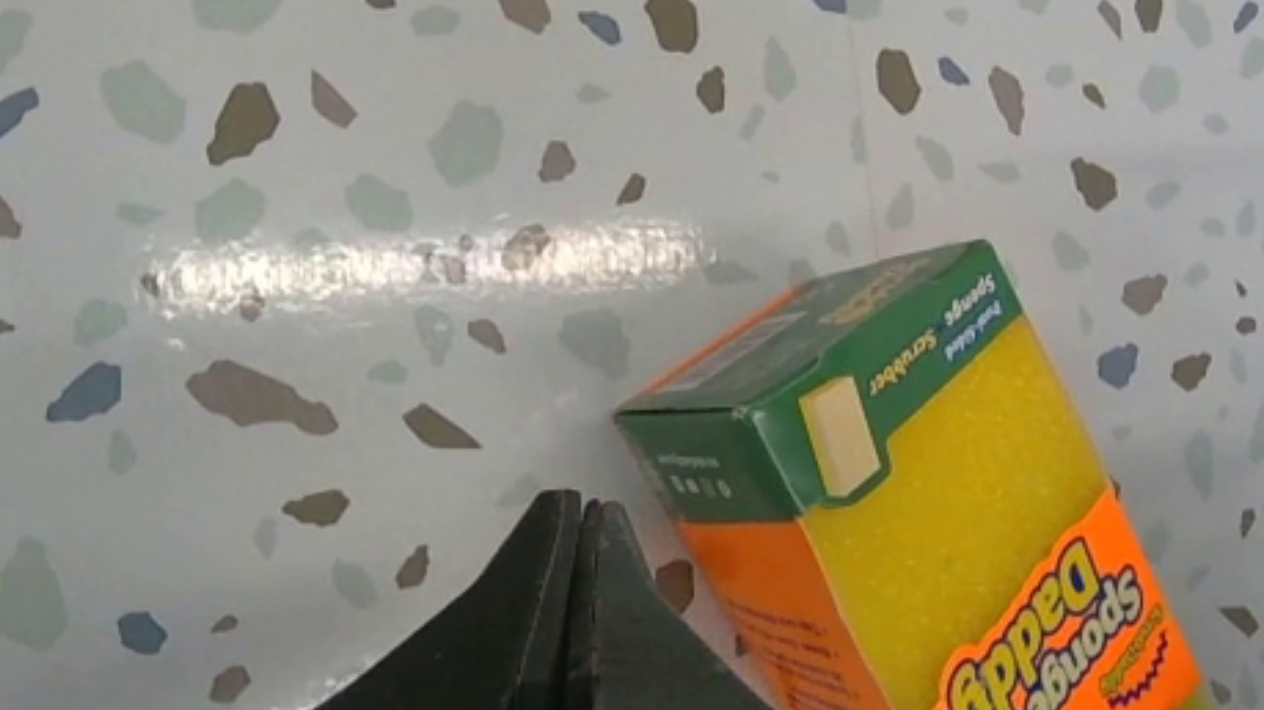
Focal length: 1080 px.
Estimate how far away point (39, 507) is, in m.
0.209
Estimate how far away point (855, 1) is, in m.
0.300
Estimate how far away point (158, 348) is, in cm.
22.0
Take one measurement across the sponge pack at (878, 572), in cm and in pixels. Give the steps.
True size ~ 8.9 cm
Edge pixels: (746, 640), (1097, 461)
Apparent size = sqrt((1097 - 746)**2 + (640 - 461)**2) = 394 px
